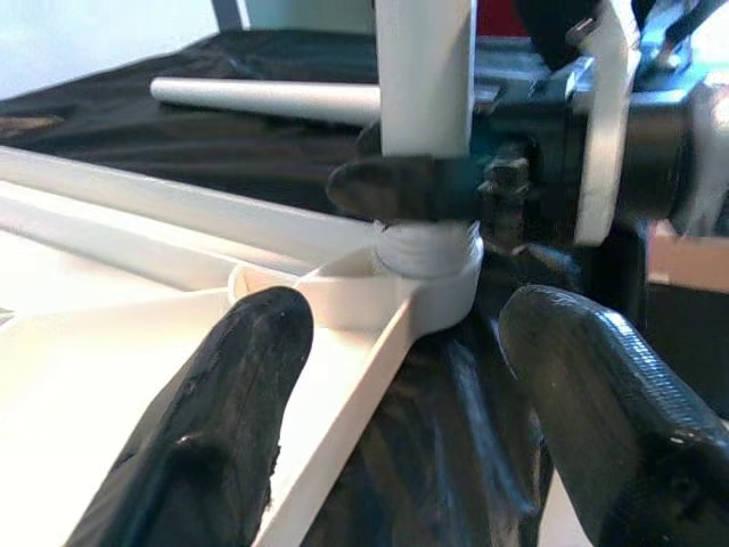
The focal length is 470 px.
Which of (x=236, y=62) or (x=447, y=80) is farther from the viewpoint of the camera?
(x=236, y=62)

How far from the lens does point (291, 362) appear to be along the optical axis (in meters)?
0.088

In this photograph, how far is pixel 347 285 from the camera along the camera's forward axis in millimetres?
216

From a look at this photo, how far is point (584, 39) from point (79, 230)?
0.912 ft

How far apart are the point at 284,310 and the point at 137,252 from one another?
20.4cm

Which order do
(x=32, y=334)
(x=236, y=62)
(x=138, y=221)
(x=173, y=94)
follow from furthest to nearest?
(x=236, y=62) > (x=173, y=94) > (x=138, y=221) > (x=32, y=334)

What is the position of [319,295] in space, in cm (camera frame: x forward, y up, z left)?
(22.0, -1.1, 2.4)

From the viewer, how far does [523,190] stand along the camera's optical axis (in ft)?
0.531

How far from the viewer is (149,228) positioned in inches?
11.33

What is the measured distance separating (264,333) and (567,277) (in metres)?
0.215

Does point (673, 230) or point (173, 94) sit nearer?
point (673, 230)

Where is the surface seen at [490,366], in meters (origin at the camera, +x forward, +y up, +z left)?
(0.208, -0.043, -0.055)

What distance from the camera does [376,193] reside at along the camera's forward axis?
0.181m

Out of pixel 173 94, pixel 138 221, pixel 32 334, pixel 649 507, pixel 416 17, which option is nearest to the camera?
pixel 649 507

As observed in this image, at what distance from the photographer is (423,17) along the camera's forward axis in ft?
0.487

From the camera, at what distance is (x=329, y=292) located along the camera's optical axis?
0.718 feet

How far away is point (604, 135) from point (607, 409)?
110 mm

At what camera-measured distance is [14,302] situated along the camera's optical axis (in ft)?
0.804

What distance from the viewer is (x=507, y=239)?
0.174 meters

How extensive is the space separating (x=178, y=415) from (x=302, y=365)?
0.126 ft

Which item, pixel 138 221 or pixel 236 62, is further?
pixel 236 62

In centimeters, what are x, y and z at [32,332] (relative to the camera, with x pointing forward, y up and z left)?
(21.7, -2.9, 16.2)
